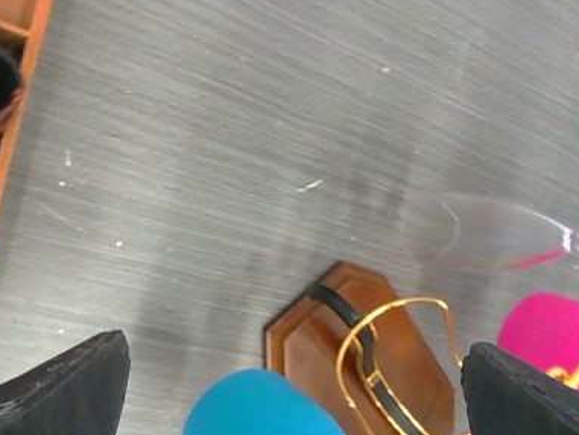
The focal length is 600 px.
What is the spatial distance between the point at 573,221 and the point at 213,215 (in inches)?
15.86

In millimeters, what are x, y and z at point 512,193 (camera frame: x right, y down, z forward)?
(223, -23, 593)

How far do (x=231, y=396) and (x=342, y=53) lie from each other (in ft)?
0.998

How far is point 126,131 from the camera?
430mm

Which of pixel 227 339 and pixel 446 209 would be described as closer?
pixel 227 339

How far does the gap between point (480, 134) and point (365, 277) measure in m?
0.186

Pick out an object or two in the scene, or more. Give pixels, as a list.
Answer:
- wine glass rack [300,344]

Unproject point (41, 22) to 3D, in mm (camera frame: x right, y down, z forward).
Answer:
(-144, -113, 361)

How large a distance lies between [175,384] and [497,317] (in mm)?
332

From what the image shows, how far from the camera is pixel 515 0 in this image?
1.918 ft

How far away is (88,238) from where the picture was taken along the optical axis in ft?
1.378

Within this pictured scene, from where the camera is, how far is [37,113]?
404 mm

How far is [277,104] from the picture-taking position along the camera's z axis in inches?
18.87

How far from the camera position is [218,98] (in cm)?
45.8

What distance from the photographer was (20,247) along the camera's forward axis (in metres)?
0.401

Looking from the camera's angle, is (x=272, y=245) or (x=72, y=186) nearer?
(x=72, y=186)

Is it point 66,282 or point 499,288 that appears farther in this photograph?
point 499,288

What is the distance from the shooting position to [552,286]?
62.4 centimetres
